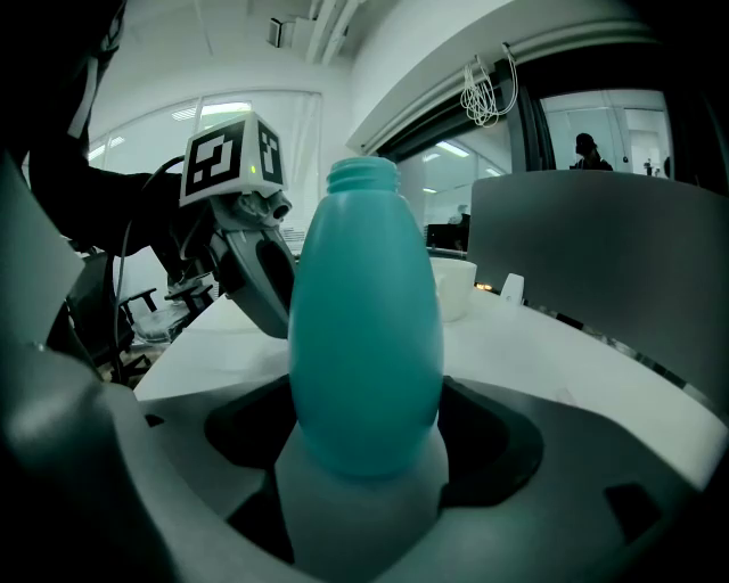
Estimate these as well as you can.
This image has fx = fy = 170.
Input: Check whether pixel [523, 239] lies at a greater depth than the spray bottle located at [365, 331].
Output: Yes.
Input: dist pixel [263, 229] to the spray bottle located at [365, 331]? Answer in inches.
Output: approx 6.3 in
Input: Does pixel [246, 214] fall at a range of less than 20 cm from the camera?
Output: Yes.
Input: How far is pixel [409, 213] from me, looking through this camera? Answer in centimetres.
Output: The camera is 6.5 cm from pixel [409, 213].
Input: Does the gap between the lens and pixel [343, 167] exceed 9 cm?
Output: No.
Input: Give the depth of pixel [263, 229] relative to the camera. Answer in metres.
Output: Looks like 0.151 m.
